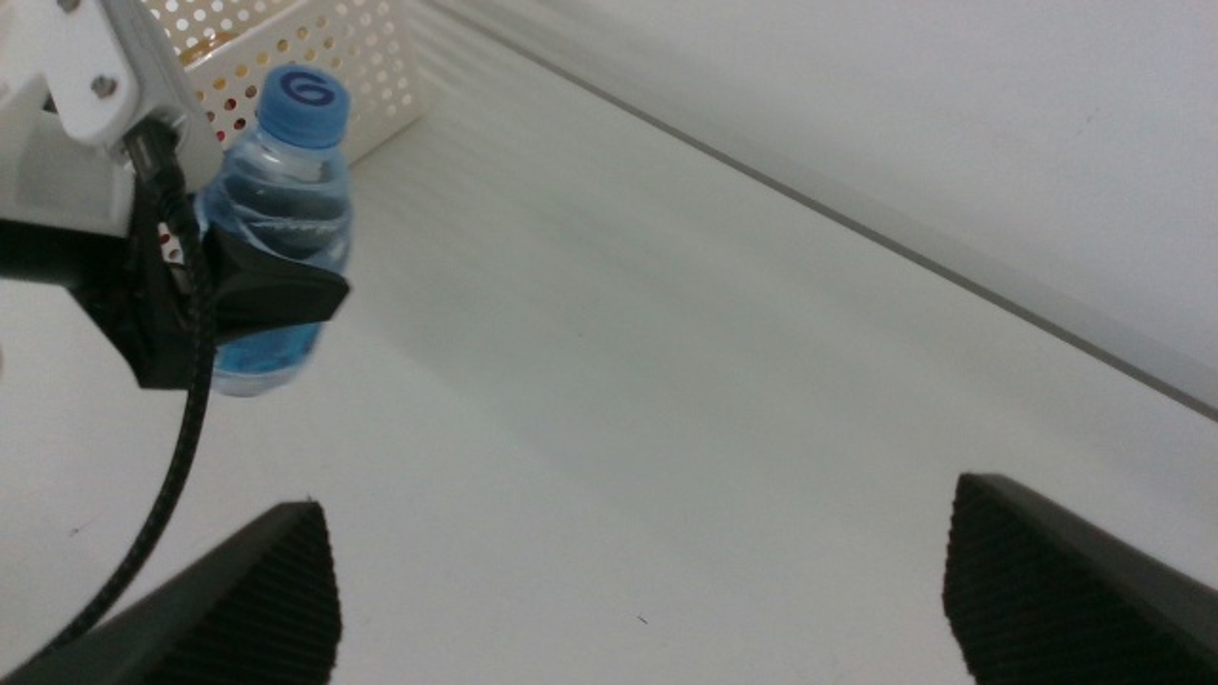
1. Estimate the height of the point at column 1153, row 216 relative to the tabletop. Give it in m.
0.087
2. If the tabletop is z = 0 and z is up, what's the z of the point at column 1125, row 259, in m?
0.050
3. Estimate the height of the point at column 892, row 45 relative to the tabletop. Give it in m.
0.113
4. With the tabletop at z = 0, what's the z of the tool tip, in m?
0.335
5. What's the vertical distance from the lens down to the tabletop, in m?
0.452
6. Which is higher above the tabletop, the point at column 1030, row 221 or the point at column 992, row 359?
point at column 1030, row 221
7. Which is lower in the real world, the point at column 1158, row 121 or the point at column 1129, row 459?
point at column 1129, row 459
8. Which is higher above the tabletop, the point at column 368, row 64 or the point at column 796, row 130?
point at column 368, row 64
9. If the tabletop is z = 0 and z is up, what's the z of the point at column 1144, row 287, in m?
0.038
